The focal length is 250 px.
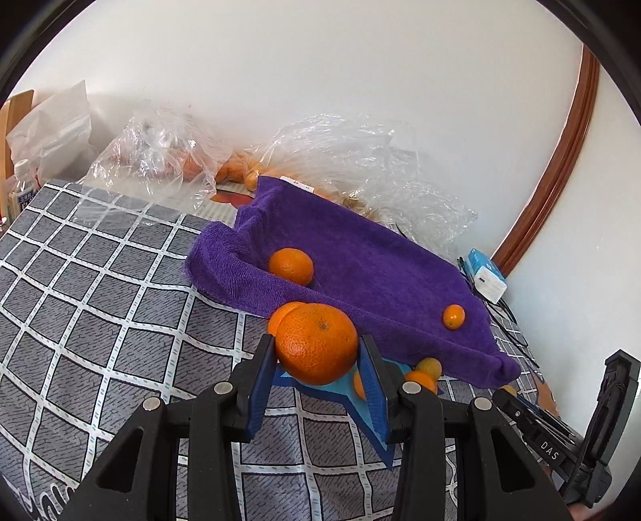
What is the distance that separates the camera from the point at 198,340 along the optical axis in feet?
0.490

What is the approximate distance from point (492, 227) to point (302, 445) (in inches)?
27.65

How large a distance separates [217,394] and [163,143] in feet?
1.022

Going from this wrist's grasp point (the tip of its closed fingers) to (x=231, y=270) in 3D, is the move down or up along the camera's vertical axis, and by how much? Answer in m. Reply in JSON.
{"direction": "up", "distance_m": 0.040}

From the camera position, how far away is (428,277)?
1.219 ft

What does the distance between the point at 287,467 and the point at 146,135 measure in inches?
14.63

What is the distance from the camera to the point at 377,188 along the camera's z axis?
0.416 metres

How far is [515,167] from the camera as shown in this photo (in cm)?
43.8

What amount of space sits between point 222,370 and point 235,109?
42.6cm

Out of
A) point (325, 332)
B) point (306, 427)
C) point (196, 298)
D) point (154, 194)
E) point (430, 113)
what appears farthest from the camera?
point (430, 113)

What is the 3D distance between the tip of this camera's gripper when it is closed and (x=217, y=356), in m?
0.069

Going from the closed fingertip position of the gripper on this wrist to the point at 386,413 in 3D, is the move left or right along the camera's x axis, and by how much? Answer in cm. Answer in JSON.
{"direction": "right", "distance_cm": 2.3}

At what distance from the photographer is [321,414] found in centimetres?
14.8

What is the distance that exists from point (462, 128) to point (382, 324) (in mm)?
488

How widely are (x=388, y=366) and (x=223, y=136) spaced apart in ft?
1.493

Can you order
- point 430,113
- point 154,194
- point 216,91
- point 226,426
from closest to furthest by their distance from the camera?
point 226,426
point 154,194
point 216,91
point 430,113

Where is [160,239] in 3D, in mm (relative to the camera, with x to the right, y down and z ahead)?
(-145, -36, 194)

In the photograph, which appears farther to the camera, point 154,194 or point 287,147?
point 287,147

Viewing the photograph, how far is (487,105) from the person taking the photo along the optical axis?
347 mm

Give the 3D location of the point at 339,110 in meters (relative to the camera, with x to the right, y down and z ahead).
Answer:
(0.042, -0.305, 0.372)

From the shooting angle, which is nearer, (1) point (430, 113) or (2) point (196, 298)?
(2) point (196, 298)

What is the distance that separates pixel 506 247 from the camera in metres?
0.569

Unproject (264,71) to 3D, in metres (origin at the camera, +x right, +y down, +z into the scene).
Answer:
(-0.091, -0.363, 0.312)

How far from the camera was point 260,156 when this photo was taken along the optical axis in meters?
0.350

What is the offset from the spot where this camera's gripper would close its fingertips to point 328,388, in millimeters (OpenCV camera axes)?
(9, 45, 36)

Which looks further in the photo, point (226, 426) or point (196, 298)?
point (196, 298)

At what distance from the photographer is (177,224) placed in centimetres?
21.5
